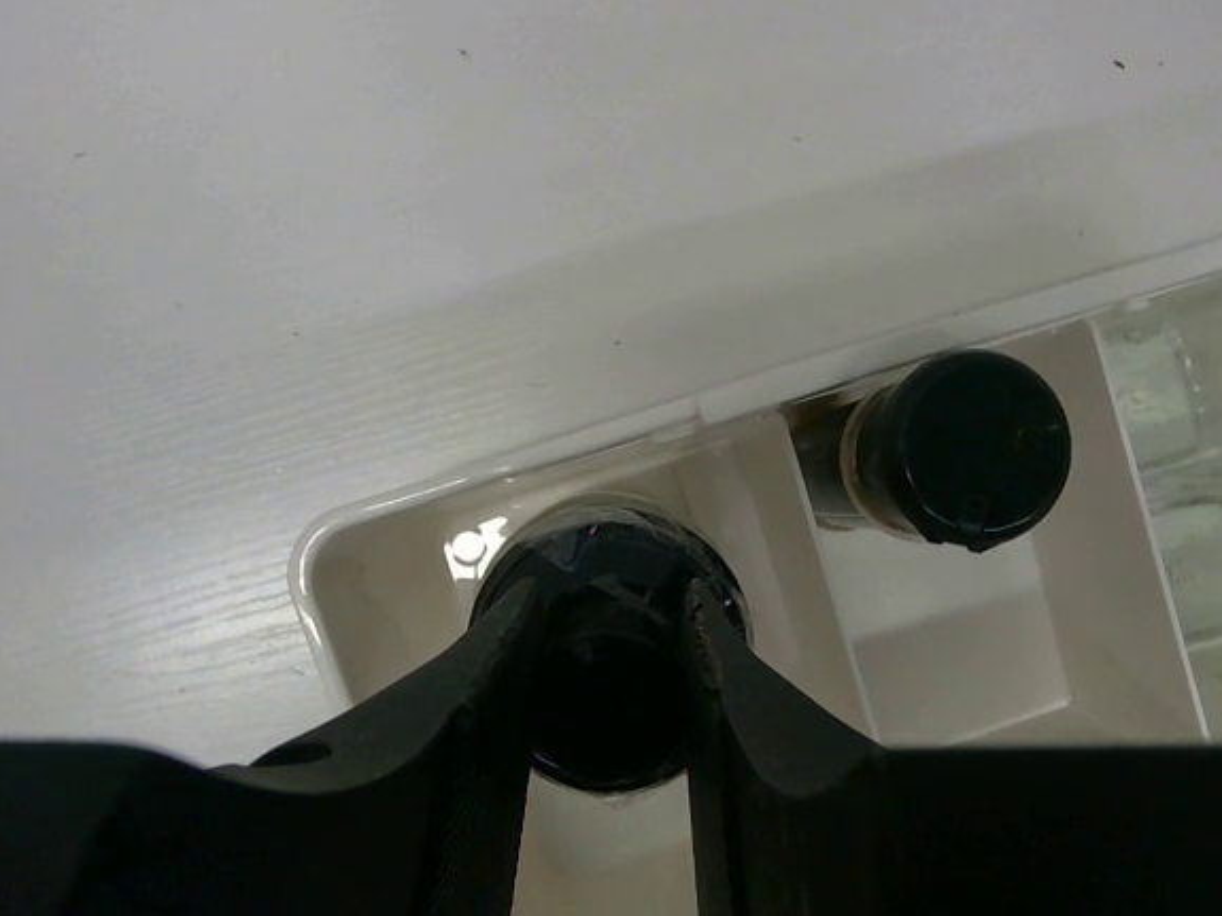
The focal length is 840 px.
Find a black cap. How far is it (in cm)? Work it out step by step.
Location: (963, 447)
Opposite edges: (908, 520), (1038, 375)
Apparent size = √((1038 − 908)² + (520 − 375)²) = 195 px
Real size ≈ 4.0 cm
Depth = focal length × real size / apparent size = 840 × 4.0 / 195 = 17.2 cm
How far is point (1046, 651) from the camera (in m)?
0.282
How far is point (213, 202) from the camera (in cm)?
26.2
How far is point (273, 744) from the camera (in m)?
0.268
